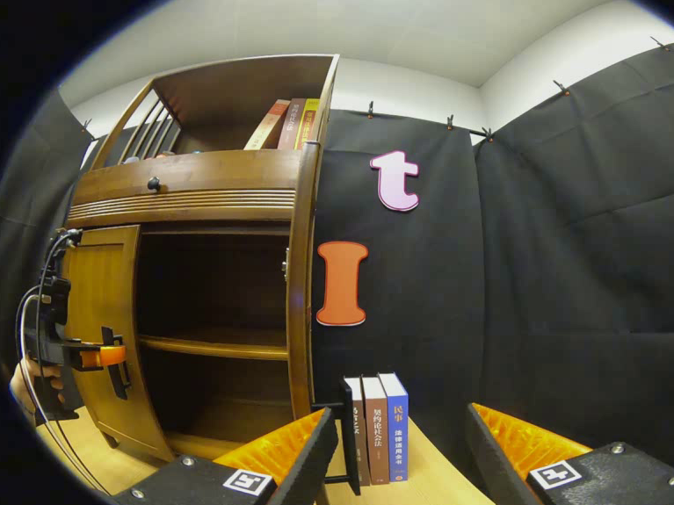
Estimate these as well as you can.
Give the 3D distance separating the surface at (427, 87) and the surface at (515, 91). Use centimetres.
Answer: roughly 53.2 cm
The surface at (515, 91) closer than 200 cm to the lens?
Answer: yes
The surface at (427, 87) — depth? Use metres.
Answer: The camera is 1.399 m from the surface at (427, 87).
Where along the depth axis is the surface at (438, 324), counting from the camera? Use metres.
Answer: The surface at (438, 324) sits about 0.767 m away.
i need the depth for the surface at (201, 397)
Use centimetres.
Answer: About 59.2 cm.
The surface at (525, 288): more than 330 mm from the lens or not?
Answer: yes
